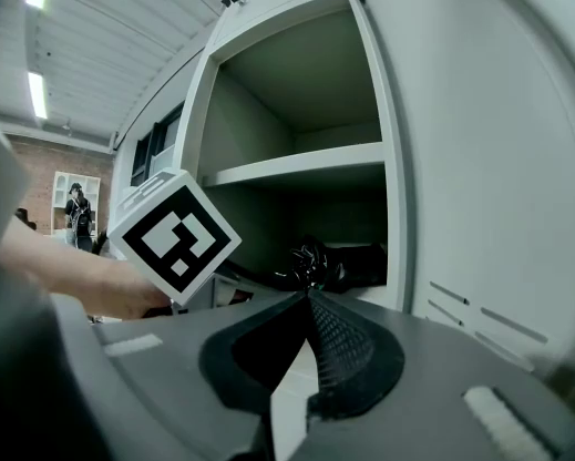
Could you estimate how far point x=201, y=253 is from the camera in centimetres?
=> 12.0 centimeters
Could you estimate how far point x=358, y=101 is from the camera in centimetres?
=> 31.6 centimeters
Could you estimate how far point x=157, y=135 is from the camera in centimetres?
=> 206.9 centimeters
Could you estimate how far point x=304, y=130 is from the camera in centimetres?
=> 49.5 centimeters
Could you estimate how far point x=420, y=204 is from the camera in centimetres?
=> 8.0 centimeters
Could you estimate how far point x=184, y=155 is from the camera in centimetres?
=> 20.0 centimeters
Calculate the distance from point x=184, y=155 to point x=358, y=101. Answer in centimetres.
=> 39.8 centimeters
